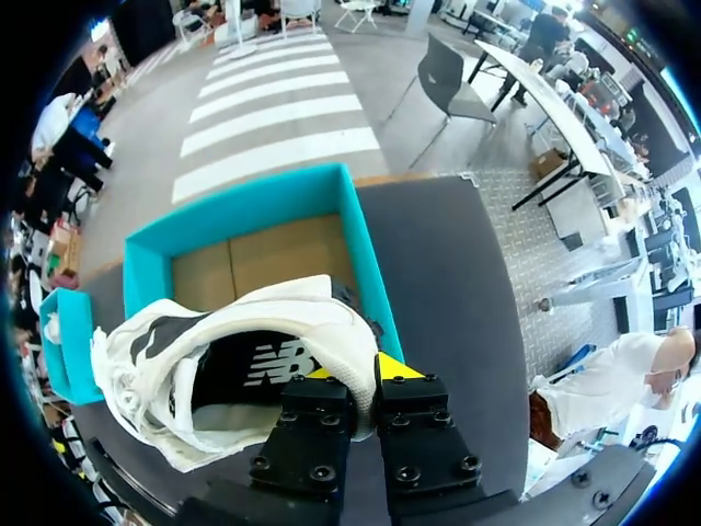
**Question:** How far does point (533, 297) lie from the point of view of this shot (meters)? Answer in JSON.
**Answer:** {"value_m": 1.29}

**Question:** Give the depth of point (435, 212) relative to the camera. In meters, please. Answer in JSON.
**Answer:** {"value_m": 0.44}

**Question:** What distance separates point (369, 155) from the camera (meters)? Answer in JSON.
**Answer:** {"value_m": 1.35}

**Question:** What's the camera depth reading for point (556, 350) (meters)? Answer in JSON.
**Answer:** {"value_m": 1.25}

